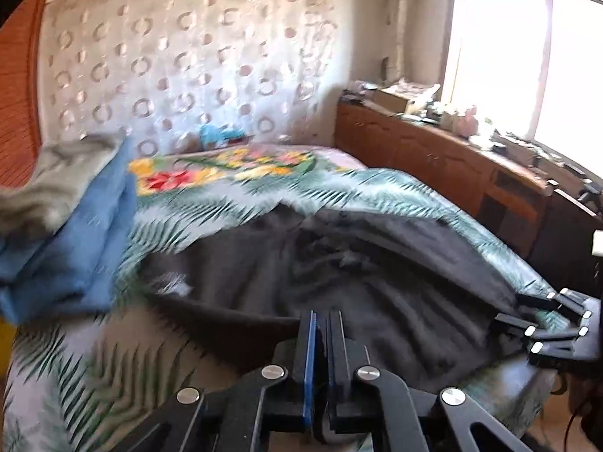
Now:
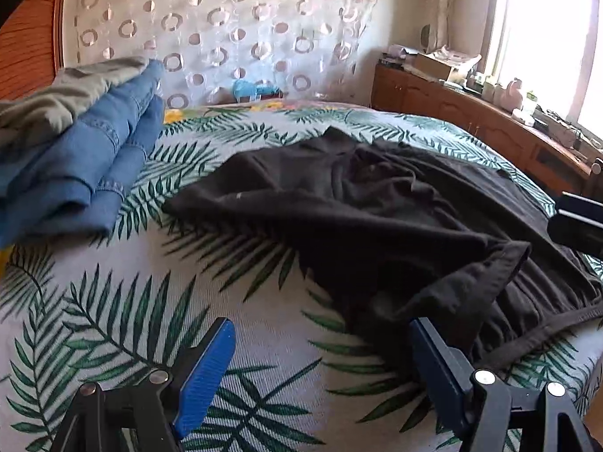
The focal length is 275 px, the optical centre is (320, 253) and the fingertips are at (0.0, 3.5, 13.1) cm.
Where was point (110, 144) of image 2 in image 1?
[99, 235]
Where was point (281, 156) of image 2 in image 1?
[237, 237]
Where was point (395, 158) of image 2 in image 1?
[334, 231]
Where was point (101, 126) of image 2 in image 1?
[90, 220]
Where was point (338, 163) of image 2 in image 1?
[286, 241]
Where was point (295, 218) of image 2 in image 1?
[246, 306]
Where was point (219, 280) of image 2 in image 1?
[198, 350]
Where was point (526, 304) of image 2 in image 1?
[441, 350]
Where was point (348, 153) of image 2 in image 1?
[294, 230]
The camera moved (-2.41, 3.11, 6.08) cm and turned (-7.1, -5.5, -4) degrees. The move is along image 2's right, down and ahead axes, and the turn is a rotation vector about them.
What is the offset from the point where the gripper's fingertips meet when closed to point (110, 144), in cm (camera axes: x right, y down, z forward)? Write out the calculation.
In image 1: (99, 235)
Lens distortion: too large to triangulate
Estimated depth ≈ 16.7 cm
Right of the camera ≈ -17.7 cm
Down from the camera ≈ -9.2 cm
From the fingertips = (right, down, depth) − fingertips = (-17.7, -9.2, 16.7) − (0.0, 3.5, 13.1) = (-17.7, -12.7, 3.6) cm
Between the fingers? no
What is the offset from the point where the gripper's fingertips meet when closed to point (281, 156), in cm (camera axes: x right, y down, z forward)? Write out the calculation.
In image 1: (237, 237)
Lens distortion: too large to triangulate
Estimated depth ≈ 25.3 cm
Right of the camera ≈ -3.8 cm
Down from the camera ≈ -9.4 cm
From the fingertips = (right, down, depth) − fingertips = (-3.8, -9.4, 25.3) − (0.0, 3.5, 13.1) = (-3.8, -12.9, 12.2) cm
Between the fingers? no
